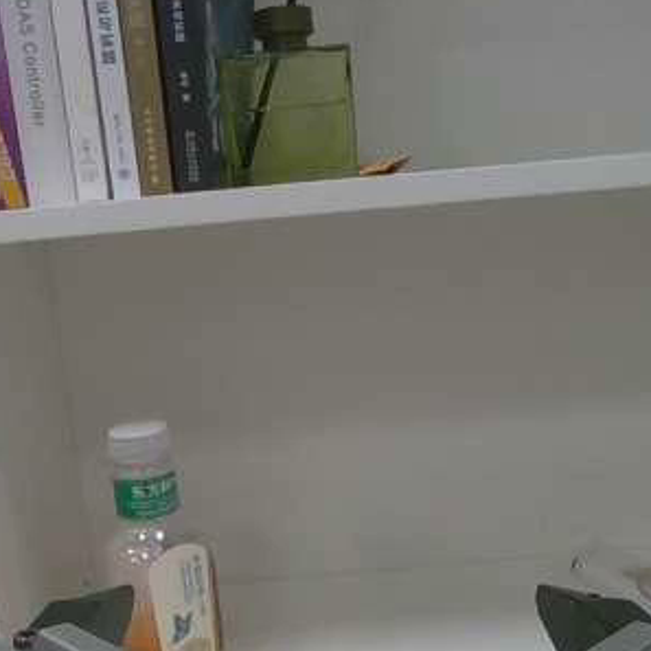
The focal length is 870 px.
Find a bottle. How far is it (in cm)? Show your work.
Position in the image: (154, 555)
Edges: (105, 558), (200, 542)
Size in the image = √((200 − 105)² + (558 − 542)²) = 96 px
Actual size ≈ 6.2 cm
Depth = focal length × actual size ÷ size in the image = 870 × 6.2 ÷ 96 = 56.2 cm
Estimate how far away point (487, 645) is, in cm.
64.6
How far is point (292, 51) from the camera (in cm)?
57.2
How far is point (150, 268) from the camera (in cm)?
72.7
